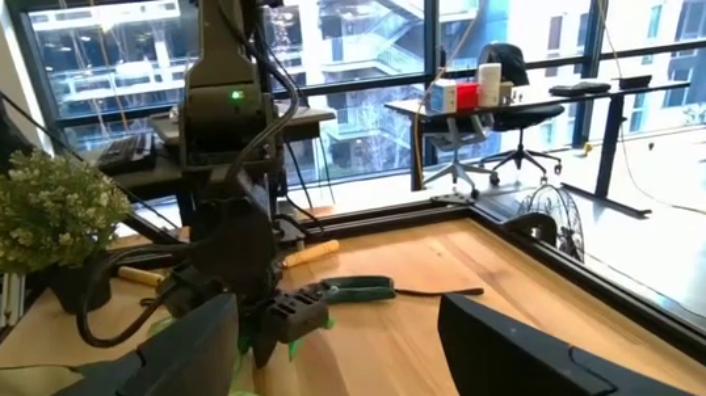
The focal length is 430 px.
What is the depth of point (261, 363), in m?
0.45
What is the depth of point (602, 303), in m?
0.49
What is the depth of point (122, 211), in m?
0.57
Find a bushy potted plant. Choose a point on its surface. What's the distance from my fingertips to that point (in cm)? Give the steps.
Where the fingertips would meet: pixel (348, 307), depth ≈ 10.9 cm
Bushy potted plant: pixel (54, 207), depth ≈ 50.8 cm
Forward = object depth - fingertip depth = 50.8 - 10.9 = 39.9 cm
Right of the fingertips ≈ -31.5 cm
Down from the fingertips ≈ -5.2 cm
Distance = √(forward² + right² + down²) = √(39.9² + (-31.5)² + (-5.2)²) = 51.1 cm
